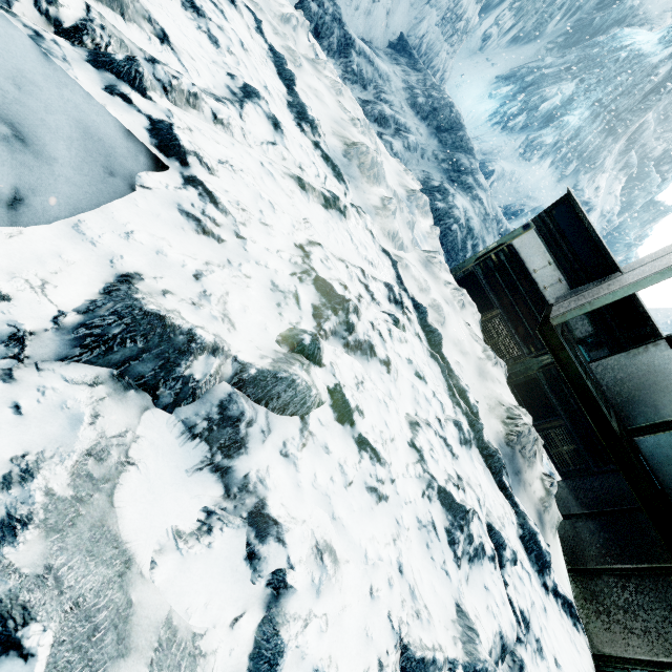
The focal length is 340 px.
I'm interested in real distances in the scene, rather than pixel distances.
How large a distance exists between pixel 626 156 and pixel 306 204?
151 ft

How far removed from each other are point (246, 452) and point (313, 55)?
13.4 metres

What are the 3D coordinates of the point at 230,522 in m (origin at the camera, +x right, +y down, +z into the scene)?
(-0.50, 0.89, 1.60)

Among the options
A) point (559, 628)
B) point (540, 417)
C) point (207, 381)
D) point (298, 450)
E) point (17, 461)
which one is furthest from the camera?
point (540, 417)

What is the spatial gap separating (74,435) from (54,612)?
0.57m

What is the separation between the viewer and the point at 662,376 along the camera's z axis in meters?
6.82

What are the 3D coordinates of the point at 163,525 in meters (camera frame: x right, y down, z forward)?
(-0.73, 0.80, 1.41)

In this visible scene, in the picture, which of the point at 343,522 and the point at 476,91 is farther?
the point at 476,91

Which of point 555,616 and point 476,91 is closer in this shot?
point 555,616

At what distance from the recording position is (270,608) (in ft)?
4.85

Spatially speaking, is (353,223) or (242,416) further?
(353,223)

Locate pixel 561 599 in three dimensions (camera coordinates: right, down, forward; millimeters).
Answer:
(3537, 4131, 5277)

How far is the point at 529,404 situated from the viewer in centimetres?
1010

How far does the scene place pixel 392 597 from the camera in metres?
2.07

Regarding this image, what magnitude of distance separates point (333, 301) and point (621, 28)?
4190 centimetres

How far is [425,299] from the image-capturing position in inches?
293

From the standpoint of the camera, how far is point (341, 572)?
1.88 m

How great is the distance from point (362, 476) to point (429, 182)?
14.7 meters

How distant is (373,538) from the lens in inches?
89.2

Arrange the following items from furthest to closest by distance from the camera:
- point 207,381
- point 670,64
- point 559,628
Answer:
point 670,64 → point 559,628 → point 207,381

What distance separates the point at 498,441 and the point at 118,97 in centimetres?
759

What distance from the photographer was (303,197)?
15.7 ft

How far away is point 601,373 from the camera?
7367 millimetres
